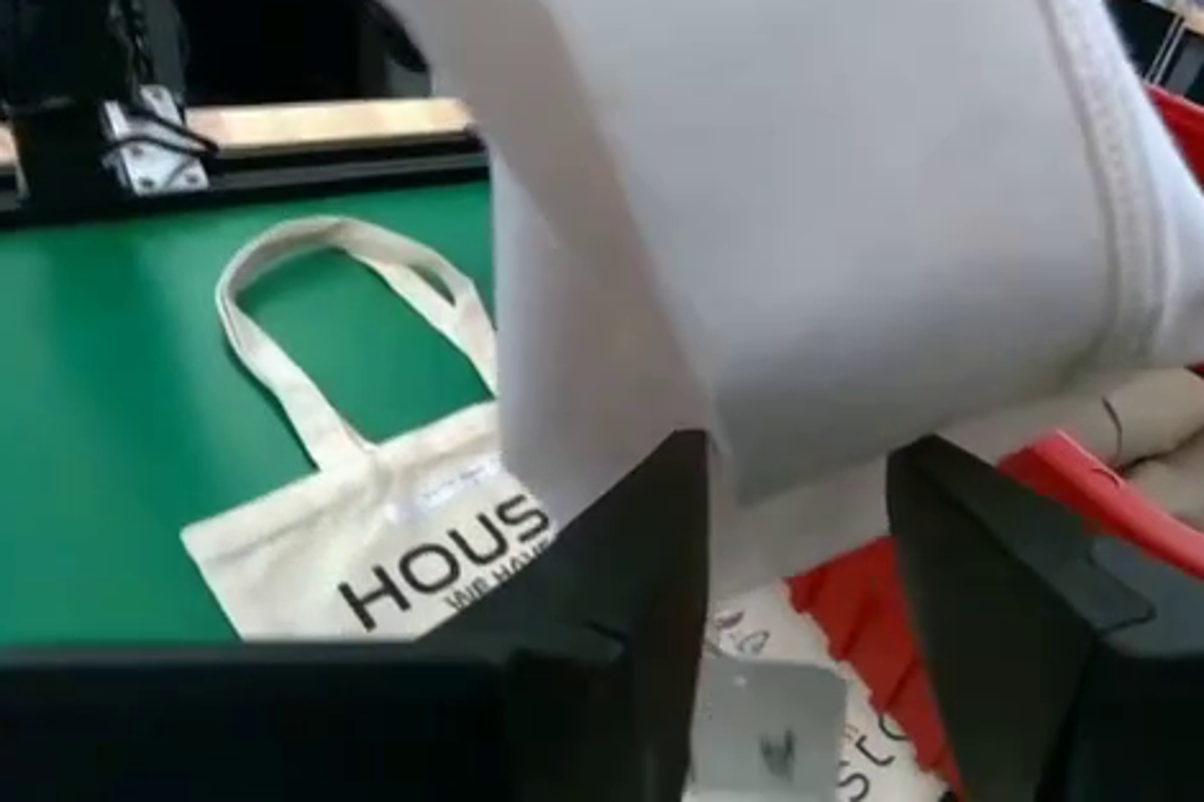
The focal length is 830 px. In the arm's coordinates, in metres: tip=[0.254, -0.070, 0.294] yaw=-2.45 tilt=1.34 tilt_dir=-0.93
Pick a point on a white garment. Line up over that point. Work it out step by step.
White garment: pixel (862, 234)
Going straight down, the gripper lands at: (789, 482)
Error right in the image ≈ 0.001 m
Error up in the image ≈ 0.008 m
Image right, in the arm's axes = (cos(yaw), sin(yaw)) = (cos(-2.45), sin(-2.45)) = (-0.770, -0.638)
Image up, in the arm's axes = (-sin(yaw), cos(yaw)) = (0.638, -0.770)
Move = error right · image right + error up · image up = 0.001 · (-0.770, -0.638) + 0.008 · (0.638, -0.770) = (0.004, -0.007) m
Goal = tip + move = (0.254, -0.070) + (0.004, -0.007) = (0.258, -0.077) m
Distance to move = √(0.004² + (-0.007)²) = 0.008 m
Lined up already (within 0.02 m)? 0.008 < 0.02, so yes
